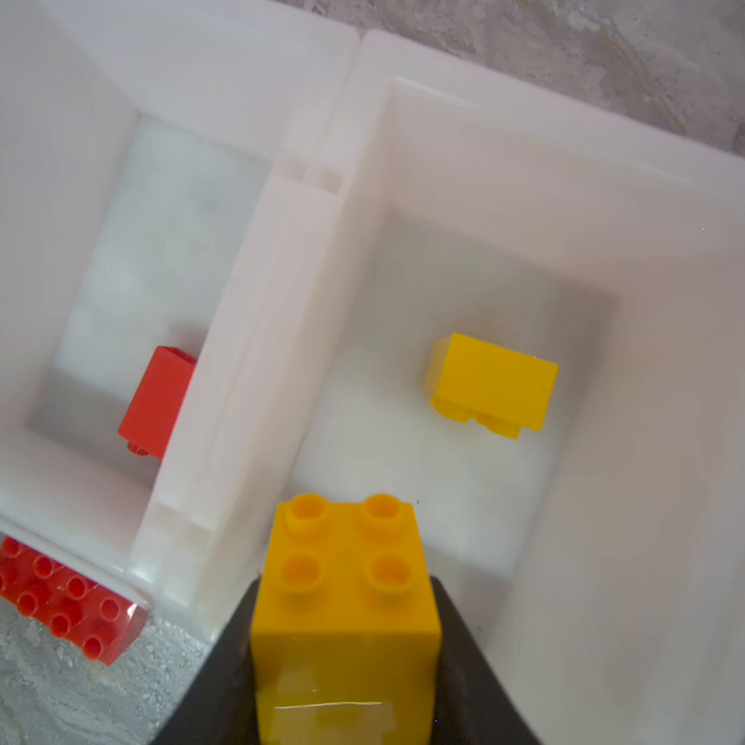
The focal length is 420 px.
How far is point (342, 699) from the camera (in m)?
0.072
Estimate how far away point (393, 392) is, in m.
0.176
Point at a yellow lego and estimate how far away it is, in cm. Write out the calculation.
Pixel: (347, 622)
Endpoints: (252, 619), (439, 619)
Apparent size = 439 - 252 = 187 px
True size ≈ 3.2 cm
Distance = focal length · true size / apparent size = 420 · 3.2 / 187 = 7.2 cm
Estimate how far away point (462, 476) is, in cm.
17.2
